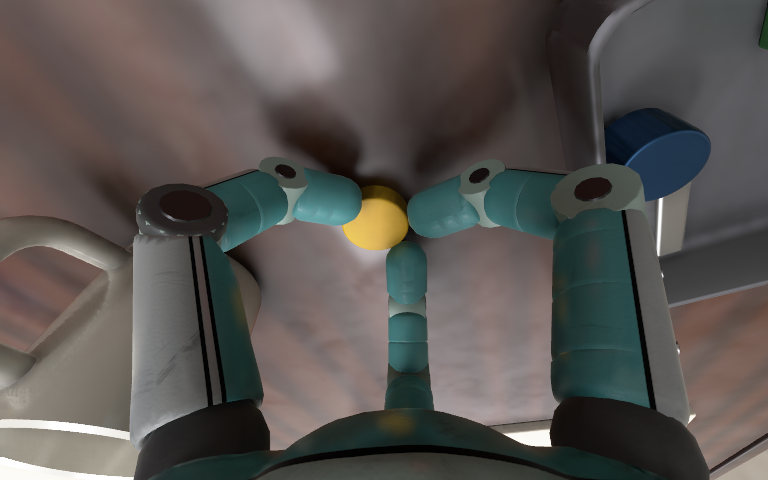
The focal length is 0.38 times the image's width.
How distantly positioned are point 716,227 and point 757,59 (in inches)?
2.99

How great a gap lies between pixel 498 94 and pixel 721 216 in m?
0.120

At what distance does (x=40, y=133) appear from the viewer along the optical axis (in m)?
0.113

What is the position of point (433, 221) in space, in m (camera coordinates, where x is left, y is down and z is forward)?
(-0.017, -0.006, 0.106)

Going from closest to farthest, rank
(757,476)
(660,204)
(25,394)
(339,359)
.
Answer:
(25,394)
(660,204)
(339,359)
(757,476)

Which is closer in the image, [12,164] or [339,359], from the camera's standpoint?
[12,164]

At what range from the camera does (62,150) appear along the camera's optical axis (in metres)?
0.118

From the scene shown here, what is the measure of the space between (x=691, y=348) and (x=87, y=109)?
0.360 metres

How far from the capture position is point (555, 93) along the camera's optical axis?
9.7 centimetres

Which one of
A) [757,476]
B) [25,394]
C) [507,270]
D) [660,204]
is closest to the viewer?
[25,394]

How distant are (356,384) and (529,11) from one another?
26.0 centimetres

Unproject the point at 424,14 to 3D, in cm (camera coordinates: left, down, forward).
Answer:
(-1.2, -6.5, 8.9)

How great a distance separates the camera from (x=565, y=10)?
0.081 m

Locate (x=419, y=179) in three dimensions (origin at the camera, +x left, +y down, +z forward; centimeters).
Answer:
(-1.4, -2.5, 12.6)

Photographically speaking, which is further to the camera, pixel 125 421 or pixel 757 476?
pixel 757 476

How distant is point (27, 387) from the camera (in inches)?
3.61

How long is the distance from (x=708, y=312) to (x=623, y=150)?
168 mm

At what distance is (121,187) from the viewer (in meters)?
0.129

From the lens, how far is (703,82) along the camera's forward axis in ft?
0.325

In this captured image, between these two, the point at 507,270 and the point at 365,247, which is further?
the point at 507,270

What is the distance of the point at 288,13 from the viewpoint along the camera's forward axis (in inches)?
3.51

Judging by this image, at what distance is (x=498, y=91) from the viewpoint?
0.104 meters

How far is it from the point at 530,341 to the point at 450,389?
9.0 centimetres
